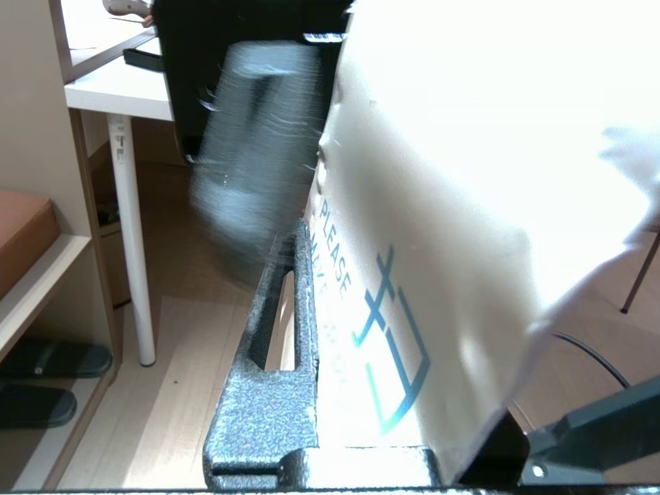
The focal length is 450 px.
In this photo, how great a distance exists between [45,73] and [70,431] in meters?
0.691

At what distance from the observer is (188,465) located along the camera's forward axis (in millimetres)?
942

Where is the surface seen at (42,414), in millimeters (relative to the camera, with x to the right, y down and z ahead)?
(-584, 339, 857)

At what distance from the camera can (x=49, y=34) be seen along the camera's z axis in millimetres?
643

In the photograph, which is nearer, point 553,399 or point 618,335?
point 553,399

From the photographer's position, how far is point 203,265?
1.448 meters

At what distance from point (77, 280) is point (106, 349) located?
20.8cm

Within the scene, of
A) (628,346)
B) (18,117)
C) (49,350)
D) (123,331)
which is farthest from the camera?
(628,346)

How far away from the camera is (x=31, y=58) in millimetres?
660

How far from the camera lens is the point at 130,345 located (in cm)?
115.3

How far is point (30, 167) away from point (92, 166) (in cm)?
10.3

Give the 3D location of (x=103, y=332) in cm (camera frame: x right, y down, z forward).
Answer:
(-52.6, 19.7, 99.7)

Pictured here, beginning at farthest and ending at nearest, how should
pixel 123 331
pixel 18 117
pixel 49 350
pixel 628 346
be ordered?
pixel 628 346
pixel 123 331
pixel 49 350
pixel 18 117

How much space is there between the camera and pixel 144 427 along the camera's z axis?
993 mm

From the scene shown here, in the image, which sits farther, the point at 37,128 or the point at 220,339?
the point at 220,339

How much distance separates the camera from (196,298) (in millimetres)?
1327

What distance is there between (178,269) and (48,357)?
0.520 meters

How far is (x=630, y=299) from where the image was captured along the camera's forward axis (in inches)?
70.29

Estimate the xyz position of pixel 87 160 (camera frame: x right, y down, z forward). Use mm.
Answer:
(-444, -159, 789)

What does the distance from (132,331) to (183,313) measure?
0.491ft

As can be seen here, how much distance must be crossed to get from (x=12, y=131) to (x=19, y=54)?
137mm

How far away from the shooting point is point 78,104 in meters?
0.703

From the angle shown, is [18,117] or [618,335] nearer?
[18,117]
